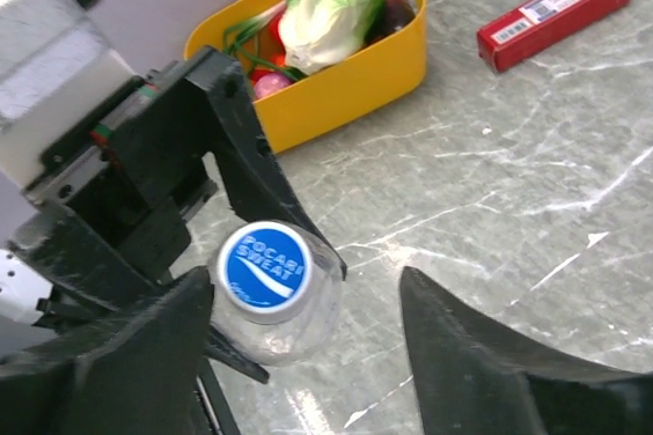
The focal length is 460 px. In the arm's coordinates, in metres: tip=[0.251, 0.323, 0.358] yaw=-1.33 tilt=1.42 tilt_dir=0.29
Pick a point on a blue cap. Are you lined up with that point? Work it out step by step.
Blue cap: pixel (263, 264)
Where the gripper would land if it went straight down: (303, 278)
Offset right in the picture ~ -0.008 m
Offset up in the picture ~ 0.001 m
Picture right, in the arm's axes = (cos(yaw), sin(yaw)) = (cos(-1.33), sin(-1.33)) = (0.238, -0.971)
Picture up, in the arm's axes = (-sin(yaw), cos(yaw)) = (0.971, 0.238)
Move = offset right * picture right + offset up * picture up = -0.008 * (0.238, -0.971) + 0.001 * (0.971, 0.238) = (-0.001, 0.008) m
Target = tip + move = (0.251, 0.323) + (-0.001, 0.008) = (0.250, 0.331) m
Distance to move = sqrt((-0.001)**2 + 0.008**2) = 0.008 m
Lined up (within 0.02 m)? 0.008 < 0.02, so yes
